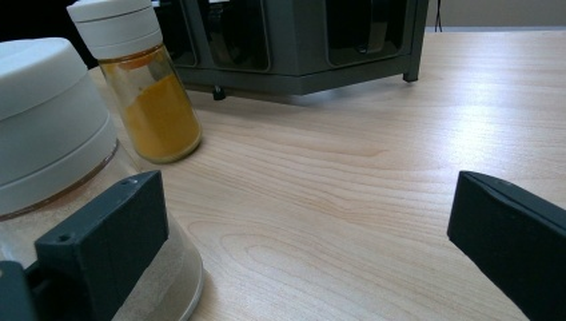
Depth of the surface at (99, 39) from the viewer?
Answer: It's 17.0 centimeters away.
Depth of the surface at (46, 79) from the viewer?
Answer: It's 6.7 centimeters away.
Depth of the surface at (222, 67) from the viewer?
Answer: It's 27.3 centimeters away.
